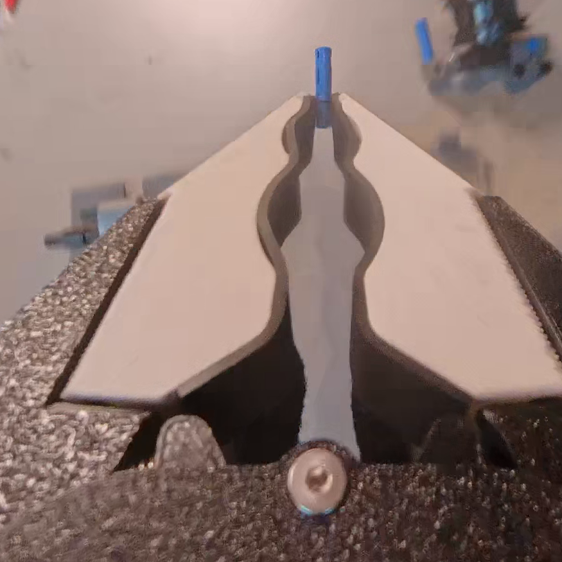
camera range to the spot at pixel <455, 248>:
8.4 centimetres
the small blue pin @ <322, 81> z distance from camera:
14.3 centimetres
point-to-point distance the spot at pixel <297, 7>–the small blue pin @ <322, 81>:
9.1 centimetres
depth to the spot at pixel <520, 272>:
8.0 centimetres
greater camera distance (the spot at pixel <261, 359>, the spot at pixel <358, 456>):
The spot at pixel <358, 456>
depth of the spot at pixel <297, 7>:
20.8 centimetres
